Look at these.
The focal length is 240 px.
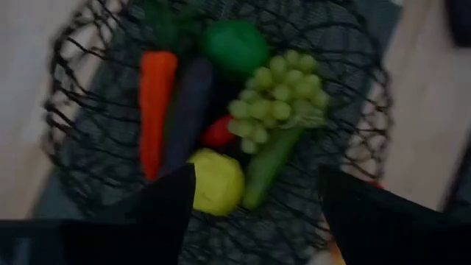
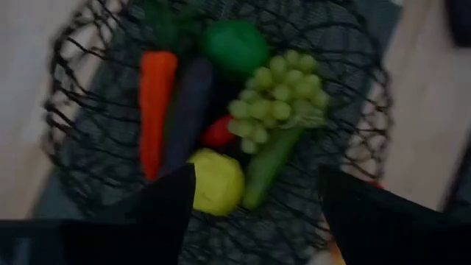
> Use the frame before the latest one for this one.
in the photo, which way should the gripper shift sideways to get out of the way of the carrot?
right
